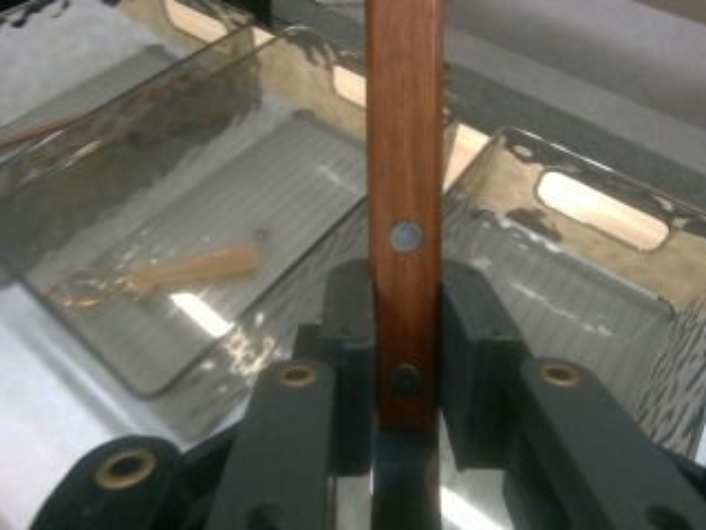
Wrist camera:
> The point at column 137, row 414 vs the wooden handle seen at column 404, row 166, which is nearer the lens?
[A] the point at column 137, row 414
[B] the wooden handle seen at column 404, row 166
[B] the wooden handle seen at column 404, row 166
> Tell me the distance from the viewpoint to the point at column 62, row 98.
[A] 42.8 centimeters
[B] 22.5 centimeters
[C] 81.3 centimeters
[A] 42.8 centimeters
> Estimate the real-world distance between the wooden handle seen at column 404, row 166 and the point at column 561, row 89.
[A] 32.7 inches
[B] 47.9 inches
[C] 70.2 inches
[C] 70.2 inches
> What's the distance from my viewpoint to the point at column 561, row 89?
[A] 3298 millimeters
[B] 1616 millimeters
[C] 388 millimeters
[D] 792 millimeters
[B] 1616 millimeters
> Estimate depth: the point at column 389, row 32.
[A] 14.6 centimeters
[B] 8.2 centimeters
[B] 8.2 centimeters
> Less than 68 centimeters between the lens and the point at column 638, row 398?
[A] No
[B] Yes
[B] Yes
